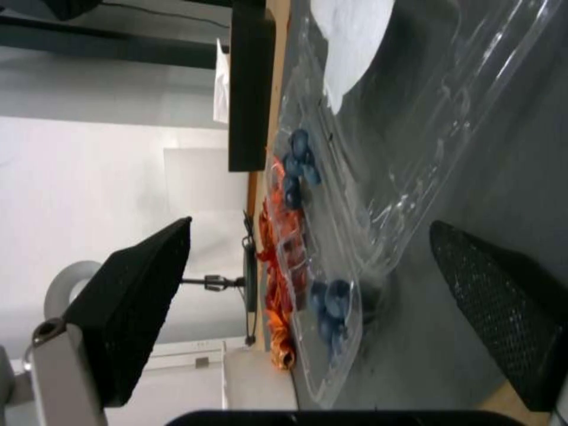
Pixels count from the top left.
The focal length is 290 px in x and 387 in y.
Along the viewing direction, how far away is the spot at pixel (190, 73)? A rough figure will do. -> Roughly 34 in.
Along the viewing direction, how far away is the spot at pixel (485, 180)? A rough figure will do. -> Roughly 4 in.
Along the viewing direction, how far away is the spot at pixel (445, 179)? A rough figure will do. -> Roughly 5 in.
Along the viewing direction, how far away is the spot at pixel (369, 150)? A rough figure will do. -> Roughly 7 in.
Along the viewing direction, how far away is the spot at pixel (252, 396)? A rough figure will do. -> Roughly 13 in.
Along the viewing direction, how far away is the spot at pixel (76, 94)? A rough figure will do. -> Roughly 28 in.
